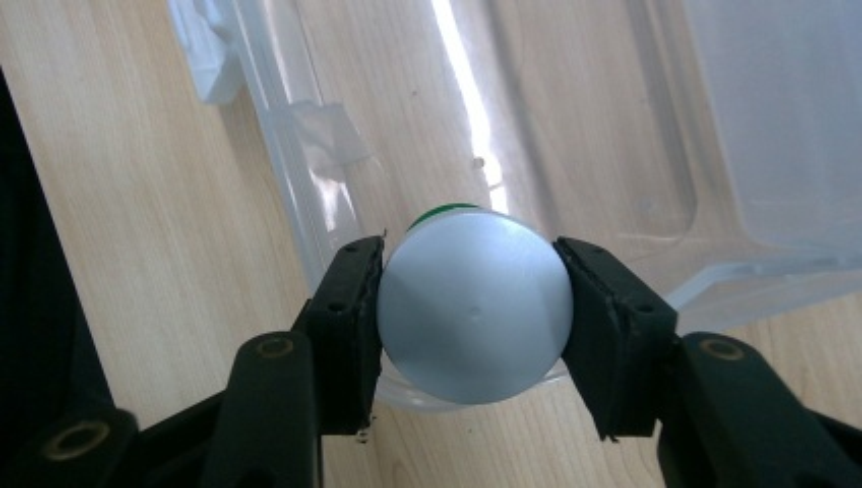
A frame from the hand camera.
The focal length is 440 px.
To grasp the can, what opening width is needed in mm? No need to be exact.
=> roughly 38 millimetres
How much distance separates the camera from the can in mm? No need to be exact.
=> roughly 84 millimetres
